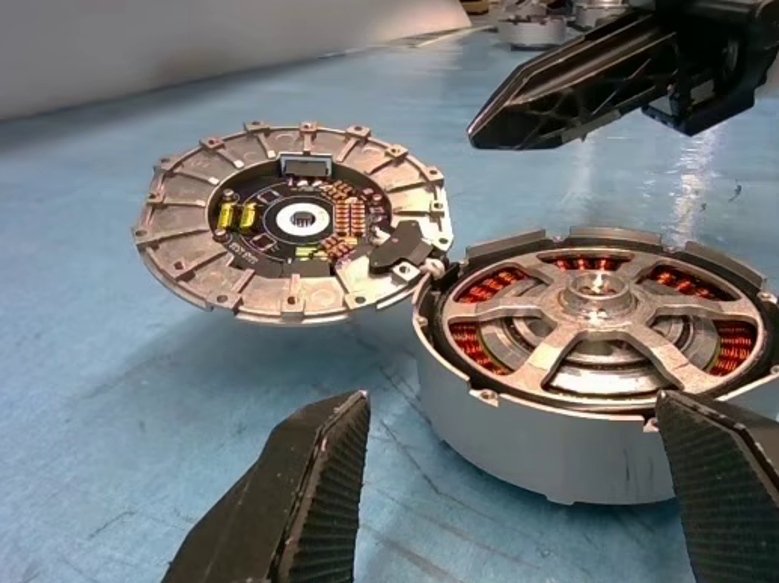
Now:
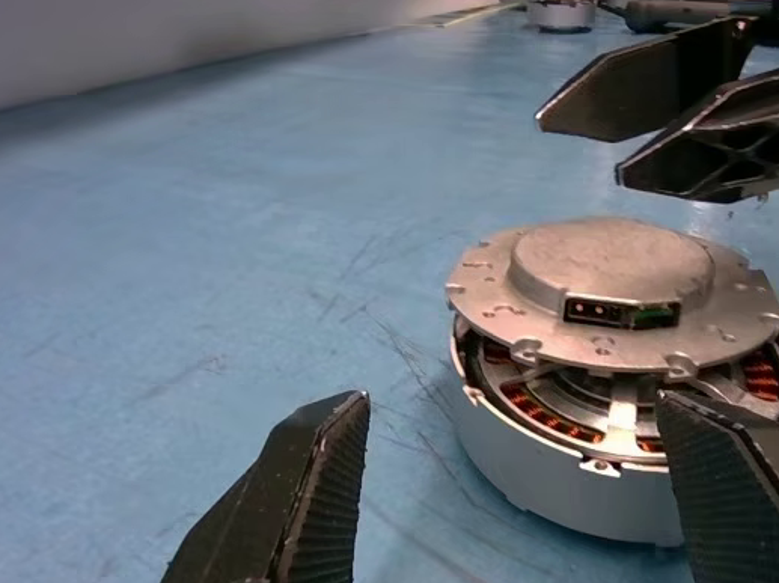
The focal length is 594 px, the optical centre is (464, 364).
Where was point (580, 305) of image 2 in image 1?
moved
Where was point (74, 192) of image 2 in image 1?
[31, 202]
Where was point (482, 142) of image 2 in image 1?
[453, 147]
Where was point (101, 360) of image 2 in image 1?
[44, 361]
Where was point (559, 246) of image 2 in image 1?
moved
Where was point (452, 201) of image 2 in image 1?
hidden
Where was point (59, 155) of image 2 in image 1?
[18, 169]
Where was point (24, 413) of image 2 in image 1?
out of view
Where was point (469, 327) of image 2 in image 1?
moved
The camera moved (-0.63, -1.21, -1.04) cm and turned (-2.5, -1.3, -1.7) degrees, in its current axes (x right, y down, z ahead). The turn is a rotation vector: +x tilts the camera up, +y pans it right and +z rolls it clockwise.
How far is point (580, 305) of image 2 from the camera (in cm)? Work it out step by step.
In image 1: it moved, so can't triangulate
Depth ≈ 14.7 cm
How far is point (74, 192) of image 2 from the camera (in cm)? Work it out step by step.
In image 1: (31, 202)
Lens distortion: too large to triangulate
Depth ≈ 33.2 cm
